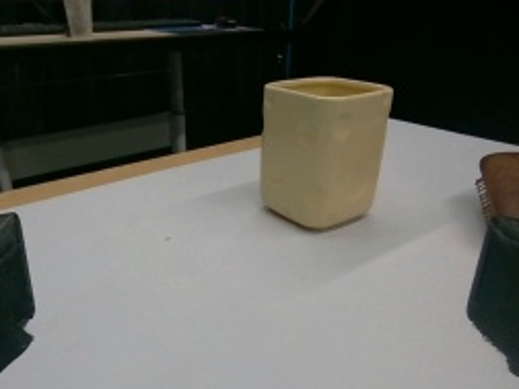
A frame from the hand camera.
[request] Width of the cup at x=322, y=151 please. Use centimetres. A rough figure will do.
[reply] 10 centimeters
